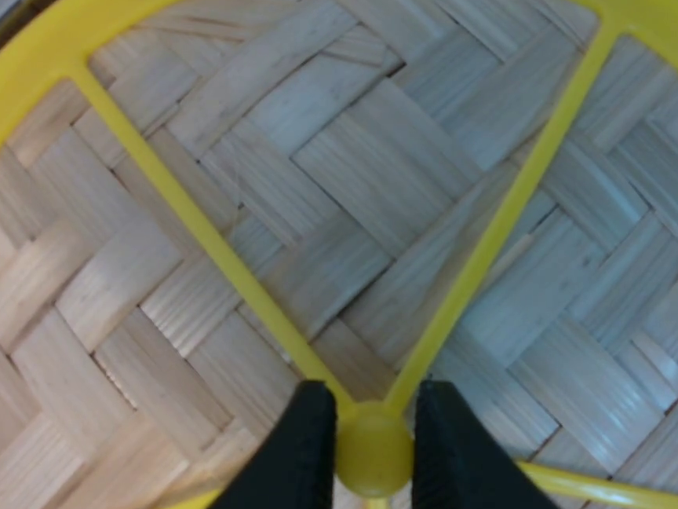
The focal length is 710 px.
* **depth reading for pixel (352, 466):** 0.12 m
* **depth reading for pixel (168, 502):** 0.13 m
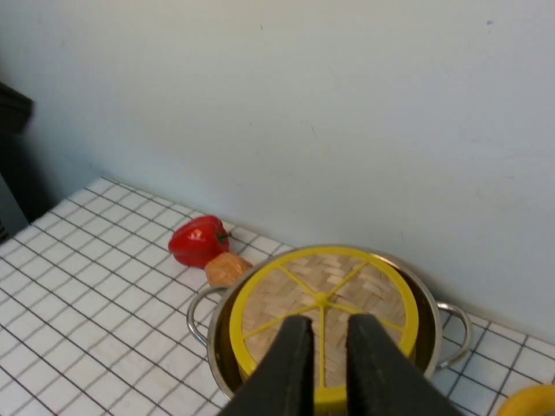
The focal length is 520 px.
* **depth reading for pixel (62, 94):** 0.98 m
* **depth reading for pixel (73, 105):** 0.98 m
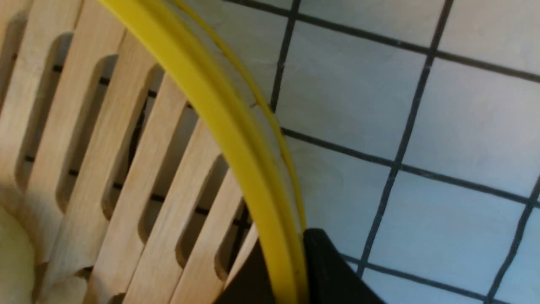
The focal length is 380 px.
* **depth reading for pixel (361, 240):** 0.14 m
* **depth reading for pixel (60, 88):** 0.11 m
